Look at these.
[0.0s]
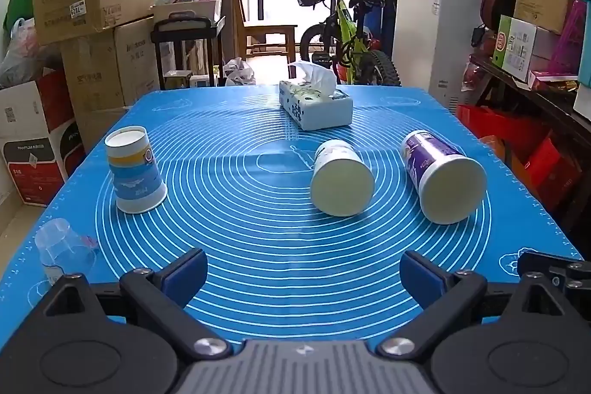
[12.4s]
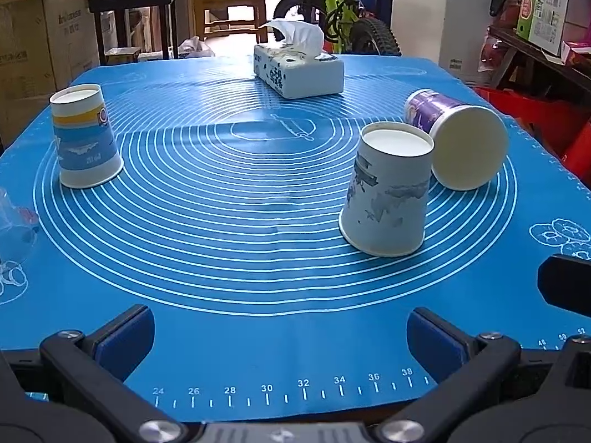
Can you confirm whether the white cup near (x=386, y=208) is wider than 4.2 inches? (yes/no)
no
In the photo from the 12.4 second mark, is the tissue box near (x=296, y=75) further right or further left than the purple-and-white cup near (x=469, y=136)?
left
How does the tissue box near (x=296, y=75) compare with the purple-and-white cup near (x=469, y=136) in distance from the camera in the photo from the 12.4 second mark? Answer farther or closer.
farther
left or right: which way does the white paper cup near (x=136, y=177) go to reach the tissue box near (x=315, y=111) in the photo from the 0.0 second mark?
right
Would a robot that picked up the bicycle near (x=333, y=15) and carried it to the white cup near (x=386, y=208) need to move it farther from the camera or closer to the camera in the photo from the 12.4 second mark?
closer
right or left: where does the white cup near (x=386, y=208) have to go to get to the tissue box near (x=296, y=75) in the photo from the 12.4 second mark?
left
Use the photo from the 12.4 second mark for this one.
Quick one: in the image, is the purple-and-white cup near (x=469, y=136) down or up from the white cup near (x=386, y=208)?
up
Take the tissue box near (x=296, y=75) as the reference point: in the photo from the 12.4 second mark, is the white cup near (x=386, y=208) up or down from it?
down
